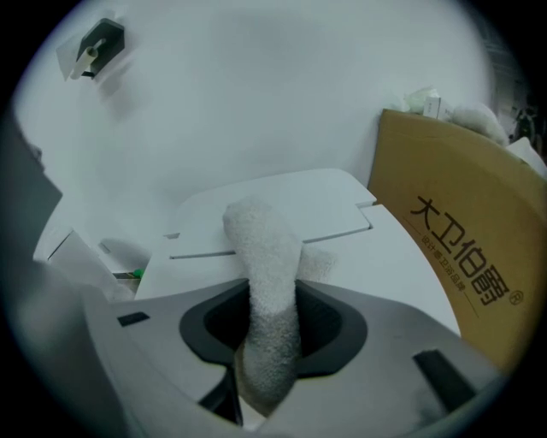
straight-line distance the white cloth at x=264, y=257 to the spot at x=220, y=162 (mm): 357
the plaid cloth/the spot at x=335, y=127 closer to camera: not in frame
